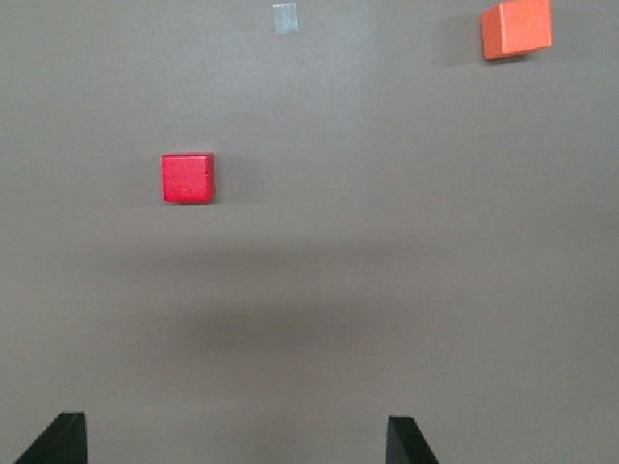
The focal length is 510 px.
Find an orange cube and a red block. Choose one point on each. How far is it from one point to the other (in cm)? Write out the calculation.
Orange cube: at (517, 26), depth ≈ 50.2 cm
Red block: at (187, 176), depth ≈ 53.2 cm
Offset in the image plane ≈ 36.3 cm
Depth offset = 53.2 − 50.2 = 3.0 cm
Total distance = √(offset in the image plane² + depth offset²) = √(36.3² + 3.0²) = 36.4 cm
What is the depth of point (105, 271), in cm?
59.7
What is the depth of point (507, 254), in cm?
59.4
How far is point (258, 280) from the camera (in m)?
0.600
